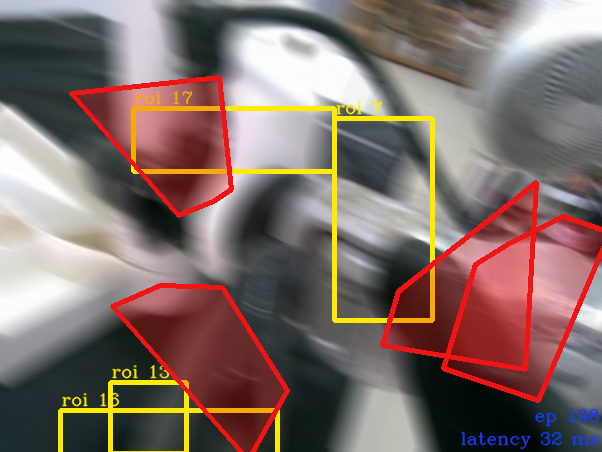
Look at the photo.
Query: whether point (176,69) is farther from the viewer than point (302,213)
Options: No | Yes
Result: Yes
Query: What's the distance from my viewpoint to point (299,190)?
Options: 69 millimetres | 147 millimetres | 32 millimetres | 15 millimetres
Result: 147 millimetres
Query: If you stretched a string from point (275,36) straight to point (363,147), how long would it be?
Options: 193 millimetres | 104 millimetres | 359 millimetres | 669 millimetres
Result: 359 millimetres
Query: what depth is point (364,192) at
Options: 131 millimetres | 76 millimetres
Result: 131 millimetres
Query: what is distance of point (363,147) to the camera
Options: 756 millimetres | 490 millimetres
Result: 490 millimetres
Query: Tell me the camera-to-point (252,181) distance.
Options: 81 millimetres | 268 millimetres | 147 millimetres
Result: 147 millimetres
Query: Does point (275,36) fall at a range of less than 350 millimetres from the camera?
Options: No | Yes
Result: Yes
